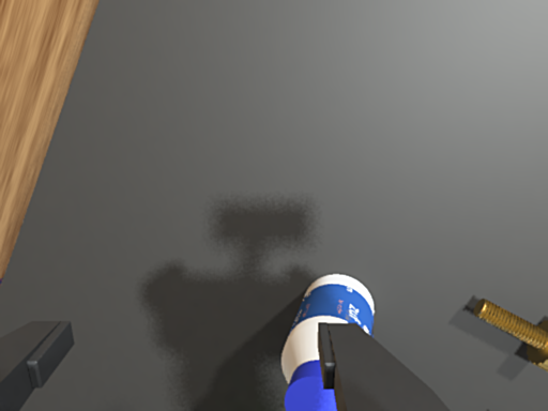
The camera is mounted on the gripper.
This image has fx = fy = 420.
Is the bolt located at (x=517, y=330) more than 20 cm from where the picture was taken? (yes/no) Yes.
please estimate depth for the bottle located at (x=301, y=344)
Use centimetres. About 20.7 cm.
Looking at this photo, is the surface at (x=411, y=265) or the surface at (x=204, y=364) farther from where the picture was taken? The surface at (x=204, y=364).
Distance from the bottle located at (x=301, y=344) to the surface at (x=204, y=364)? Use centimetres. About 13.6 cm.
hey which is further back, the surface at (x=107, y=76) or the surface at (x=445, y=131) The surface at (x=107, y=76).
If you measured from the camera, would the surface at (x=141, y=52) or the surface at (x=438, y=34) be closer? The surface at (x=438, y=34).
Can you measure the surface at (x=445, y=131) to the bolt located at (x=517, y=330)? Use centimetres. About 11.9 cm.
Tell me the distance from the viewpoint to the surface at (x=515, y=134). Use centimetres. About 23.3 cm.
